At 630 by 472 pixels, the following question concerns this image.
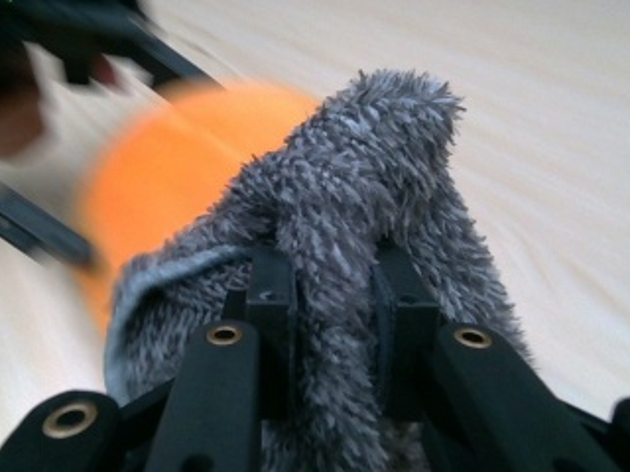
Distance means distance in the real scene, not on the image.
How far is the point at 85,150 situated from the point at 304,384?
27.0 centimetres

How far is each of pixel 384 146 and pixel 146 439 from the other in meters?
0.068

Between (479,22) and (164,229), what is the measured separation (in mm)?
336

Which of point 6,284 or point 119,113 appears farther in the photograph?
point 119,113

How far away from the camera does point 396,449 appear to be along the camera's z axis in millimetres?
81

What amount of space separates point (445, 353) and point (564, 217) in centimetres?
18.3

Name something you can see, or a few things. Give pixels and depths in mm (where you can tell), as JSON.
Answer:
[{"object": "blurred ball", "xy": [162, 166]}, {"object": "cloth", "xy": [357, 166], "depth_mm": 86}]

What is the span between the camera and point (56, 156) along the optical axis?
0.278 metres

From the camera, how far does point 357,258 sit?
84 millimetres

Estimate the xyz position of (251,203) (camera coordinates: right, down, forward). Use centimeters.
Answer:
(-1.4, -0.7, 9.2)

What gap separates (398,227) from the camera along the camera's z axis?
0.094 m

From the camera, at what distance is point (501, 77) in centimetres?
30.0

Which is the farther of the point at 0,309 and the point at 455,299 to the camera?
the point at 0,309

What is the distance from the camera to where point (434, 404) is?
0.070 meters

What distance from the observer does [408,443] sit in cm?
8.2

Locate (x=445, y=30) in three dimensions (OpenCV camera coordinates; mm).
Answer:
(103, -164, 349)

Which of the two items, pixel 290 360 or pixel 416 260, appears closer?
pixel 290 360

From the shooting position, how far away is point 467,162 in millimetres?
247
